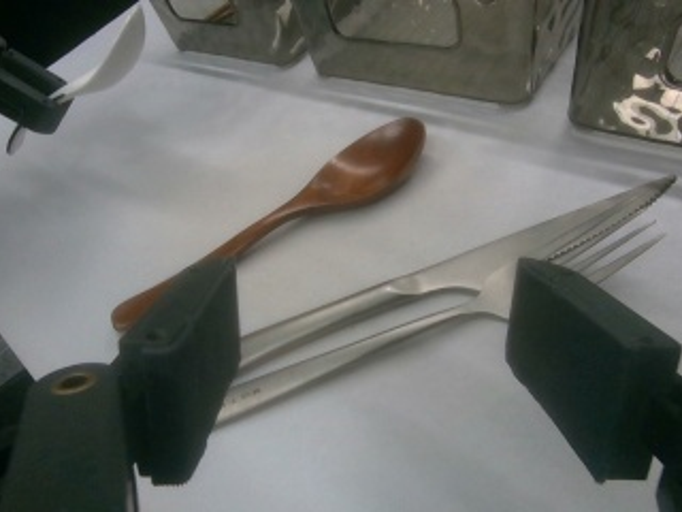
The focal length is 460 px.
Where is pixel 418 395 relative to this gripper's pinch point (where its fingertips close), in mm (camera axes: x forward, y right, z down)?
(58, 22, 45)

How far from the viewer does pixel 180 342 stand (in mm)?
69

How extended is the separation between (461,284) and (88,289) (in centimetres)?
20.2

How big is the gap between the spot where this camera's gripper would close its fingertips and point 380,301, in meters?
0.084

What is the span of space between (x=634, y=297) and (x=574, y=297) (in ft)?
0.368

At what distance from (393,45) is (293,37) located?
0.102m

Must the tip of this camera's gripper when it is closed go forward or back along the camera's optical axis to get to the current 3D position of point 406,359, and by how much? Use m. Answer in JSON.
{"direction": "forward", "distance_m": 0.068}

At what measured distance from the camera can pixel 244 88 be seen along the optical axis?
34.2 centimetres

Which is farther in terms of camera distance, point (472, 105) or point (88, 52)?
point (88, 52)

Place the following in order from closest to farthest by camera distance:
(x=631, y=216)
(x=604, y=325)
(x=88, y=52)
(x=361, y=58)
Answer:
(x=604, y=325) → (x=631, y=216) → (x=361, y=58) → (x=88, y=52)

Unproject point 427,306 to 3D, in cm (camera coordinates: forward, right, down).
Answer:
(19.1, 3.5, 2.1)

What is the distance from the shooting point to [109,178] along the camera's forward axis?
1.047 ft

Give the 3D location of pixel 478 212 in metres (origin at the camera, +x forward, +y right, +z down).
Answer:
(0.215, 0.063, -0.020)

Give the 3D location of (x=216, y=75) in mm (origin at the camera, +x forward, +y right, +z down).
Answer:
(366, -99, -143)

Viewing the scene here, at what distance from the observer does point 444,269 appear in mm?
198

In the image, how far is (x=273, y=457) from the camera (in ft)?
0.563

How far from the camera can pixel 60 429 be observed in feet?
0.186

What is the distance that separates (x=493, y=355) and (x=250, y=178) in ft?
0.569

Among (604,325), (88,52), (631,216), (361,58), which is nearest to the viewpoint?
(604,325)

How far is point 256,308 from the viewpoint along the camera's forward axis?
0.216 meters

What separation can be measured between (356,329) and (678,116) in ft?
0.516

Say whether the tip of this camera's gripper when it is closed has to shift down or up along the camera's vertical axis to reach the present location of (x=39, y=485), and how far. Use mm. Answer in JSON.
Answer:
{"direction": "down", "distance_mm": 18}

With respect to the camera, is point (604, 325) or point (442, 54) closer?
point (604, 325)

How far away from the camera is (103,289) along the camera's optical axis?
0.830 feet

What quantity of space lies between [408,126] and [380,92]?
0.069m

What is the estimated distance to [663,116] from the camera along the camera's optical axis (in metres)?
0.193

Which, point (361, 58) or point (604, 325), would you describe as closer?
point (604, 325)
